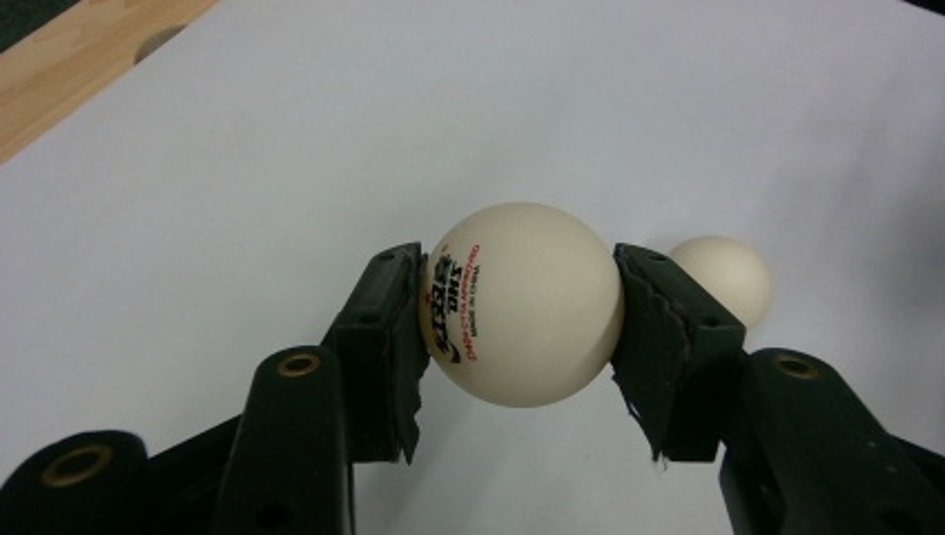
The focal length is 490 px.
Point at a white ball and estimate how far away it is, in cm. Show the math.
Location: (716, 259)
Edges: (696, 239), (768, 305)
Size in pixels = √((768 - 696)² + (305 - 239)²) = 98 px
True size ≈ 3.4 cm
Distance from the camera = focal length × true size / size in pixels = 490 × 3.4 / 98 = 17.0 cm
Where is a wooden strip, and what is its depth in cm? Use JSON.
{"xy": [74, 56], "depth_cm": 28.4}
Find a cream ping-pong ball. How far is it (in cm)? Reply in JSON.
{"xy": [520, 288], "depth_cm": 7.0}
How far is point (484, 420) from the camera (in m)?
0.180
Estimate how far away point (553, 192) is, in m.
0.223
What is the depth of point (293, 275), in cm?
20.3
